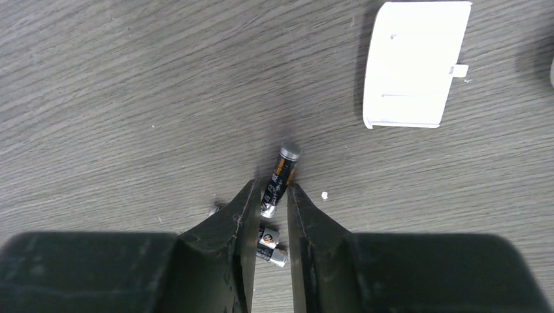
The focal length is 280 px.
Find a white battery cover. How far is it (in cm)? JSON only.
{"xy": [413, 65], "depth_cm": 11.4}
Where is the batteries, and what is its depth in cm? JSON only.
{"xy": [281, 175], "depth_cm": 14.3}
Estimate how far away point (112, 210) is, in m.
0.177
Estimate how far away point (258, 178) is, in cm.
15.1
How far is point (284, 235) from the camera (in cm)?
16.7
